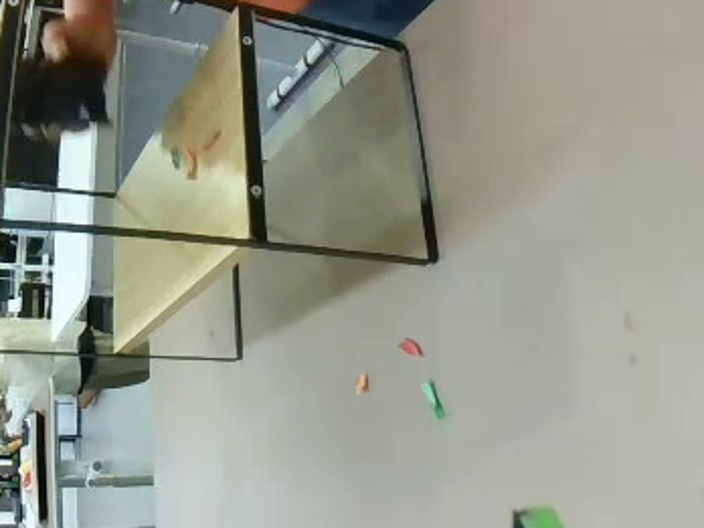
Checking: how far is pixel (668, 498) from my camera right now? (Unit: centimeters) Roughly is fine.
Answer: 37 cm.
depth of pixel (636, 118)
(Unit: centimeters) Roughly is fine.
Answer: 41 cm.
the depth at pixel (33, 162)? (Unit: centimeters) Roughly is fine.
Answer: 45 cm.
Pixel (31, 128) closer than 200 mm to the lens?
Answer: No.
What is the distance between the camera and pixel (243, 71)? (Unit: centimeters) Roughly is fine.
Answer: 53 cm.
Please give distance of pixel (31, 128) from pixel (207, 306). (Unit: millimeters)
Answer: 576 mm.
